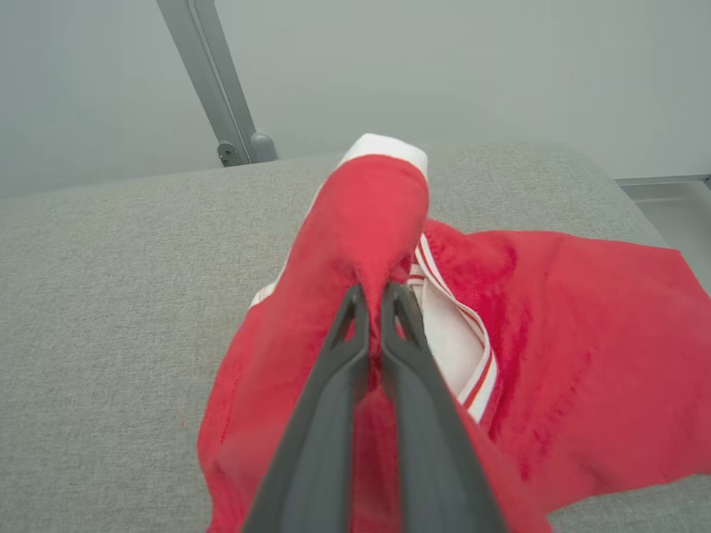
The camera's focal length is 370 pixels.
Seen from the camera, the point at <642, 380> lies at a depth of 0.198 meters.
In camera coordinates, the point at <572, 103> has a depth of 0.587 meters.
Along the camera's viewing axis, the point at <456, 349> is 0.218 meters out.
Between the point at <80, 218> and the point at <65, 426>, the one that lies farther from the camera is the point at <80, 218>.
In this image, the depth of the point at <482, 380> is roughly 0.194 meters.
